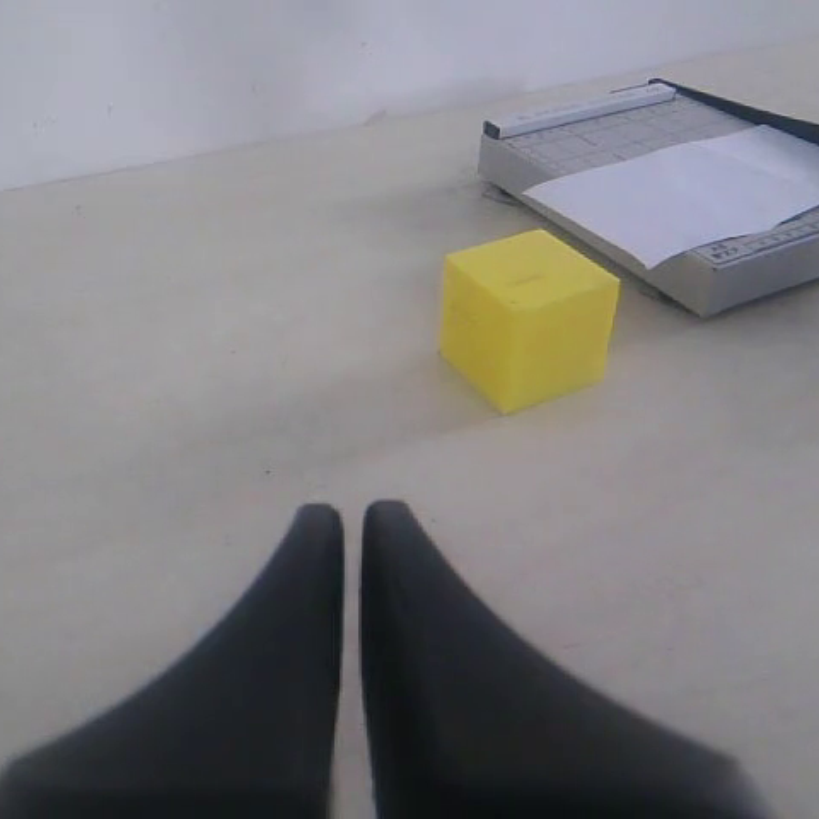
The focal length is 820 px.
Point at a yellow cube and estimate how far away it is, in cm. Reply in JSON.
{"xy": [526, 306], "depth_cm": 36.9}
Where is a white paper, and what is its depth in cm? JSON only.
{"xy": [674, 200], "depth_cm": 50.0}
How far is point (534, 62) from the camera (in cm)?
75.0
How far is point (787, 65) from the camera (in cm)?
81.5
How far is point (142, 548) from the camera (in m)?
0.34
